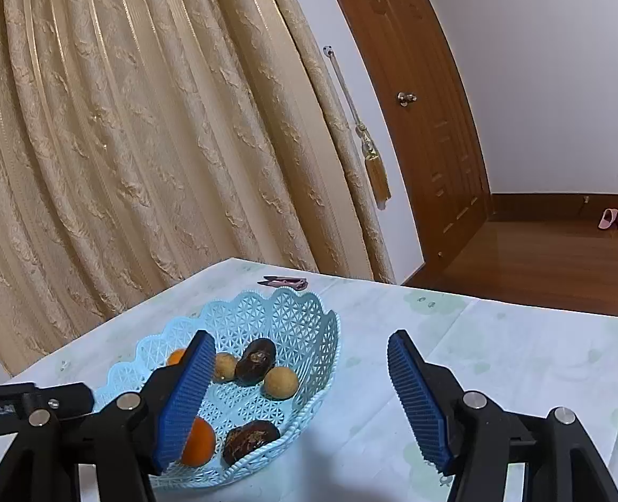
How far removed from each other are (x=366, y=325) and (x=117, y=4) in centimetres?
102.4

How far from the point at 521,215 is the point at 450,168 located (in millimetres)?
786

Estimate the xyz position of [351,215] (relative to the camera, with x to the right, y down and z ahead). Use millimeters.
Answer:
(134, -112, 1020)

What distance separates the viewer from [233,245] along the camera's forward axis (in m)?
0.876

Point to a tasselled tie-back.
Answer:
(376,165)

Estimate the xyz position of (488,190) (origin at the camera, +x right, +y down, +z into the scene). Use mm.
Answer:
(1312, -443, 2108)

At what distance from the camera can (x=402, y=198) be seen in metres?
1.454

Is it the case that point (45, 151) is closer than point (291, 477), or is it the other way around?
point (291, 477)

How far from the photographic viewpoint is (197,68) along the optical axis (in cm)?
75.0

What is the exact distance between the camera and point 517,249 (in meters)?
1.668

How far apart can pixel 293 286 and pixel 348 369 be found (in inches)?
7.36

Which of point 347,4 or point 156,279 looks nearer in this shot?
point 156,279

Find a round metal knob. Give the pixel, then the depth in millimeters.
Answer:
(405, 99), 1436 millimeters

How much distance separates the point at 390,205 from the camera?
139.8 cm

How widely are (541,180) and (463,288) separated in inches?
41.24

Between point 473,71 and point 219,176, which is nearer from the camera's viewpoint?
point 219,176

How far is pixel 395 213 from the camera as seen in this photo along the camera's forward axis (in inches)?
56.06

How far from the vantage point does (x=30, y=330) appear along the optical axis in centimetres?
55.5

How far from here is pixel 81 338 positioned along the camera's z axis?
17.87 inches
